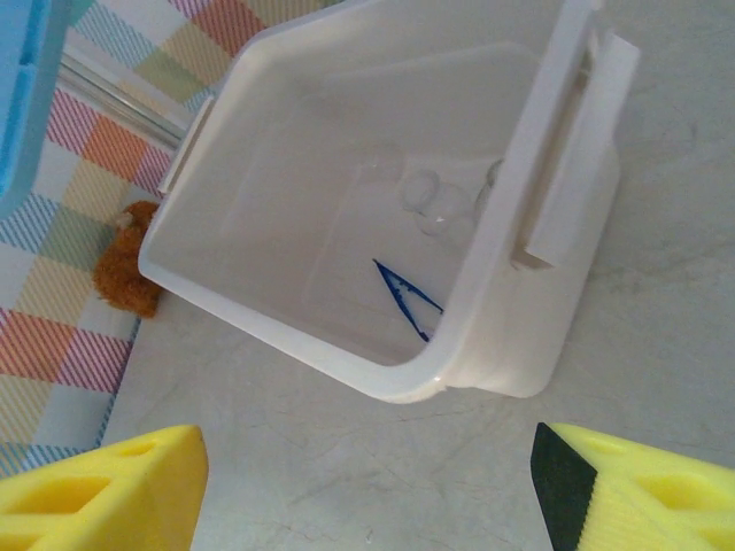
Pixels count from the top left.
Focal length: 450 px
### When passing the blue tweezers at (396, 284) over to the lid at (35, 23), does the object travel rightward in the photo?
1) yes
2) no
2)

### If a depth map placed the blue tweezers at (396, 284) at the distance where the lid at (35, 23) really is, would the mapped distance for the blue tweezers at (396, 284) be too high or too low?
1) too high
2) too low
2)

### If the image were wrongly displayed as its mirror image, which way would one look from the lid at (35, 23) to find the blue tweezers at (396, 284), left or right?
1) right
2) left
2)

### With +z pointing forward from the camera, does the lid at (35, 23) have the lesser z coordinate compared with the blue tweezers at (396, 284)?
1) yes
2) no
1)

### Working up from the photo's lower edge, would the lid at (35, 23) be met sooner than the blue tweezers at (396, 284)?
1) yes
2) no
2)

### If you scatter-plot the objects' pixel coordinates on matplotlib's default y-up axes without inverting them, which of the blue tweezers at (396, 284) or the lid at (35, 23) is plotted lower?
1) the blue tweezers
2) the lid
2)

